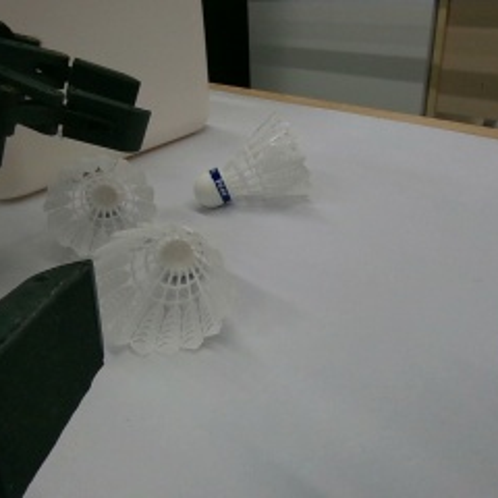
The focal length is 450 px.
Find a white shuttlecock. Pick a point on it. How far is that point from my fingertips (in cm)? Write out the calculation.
Where the fingertips would meet: at (302, 274), depth ≈ 11.2 cm
White shuttlecock: at (100, 194), depth ≈ 28.2 cm
Ahead = object depth − fingertip depth = 28.2 − 11.2 = 17.0 cm
Right of the fingertips ≈ -11.3 cm
Down from the fingertips ≈ -4.1 cm
Total distance = √(ahead² + right² + down²) = √(17.0² + (-11.3)² + (-4.1)²) = 20.8 cm
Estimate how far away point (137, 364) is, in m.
0.20
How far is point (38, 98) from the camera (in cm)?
20.9
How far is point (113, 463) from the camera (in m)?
0.16
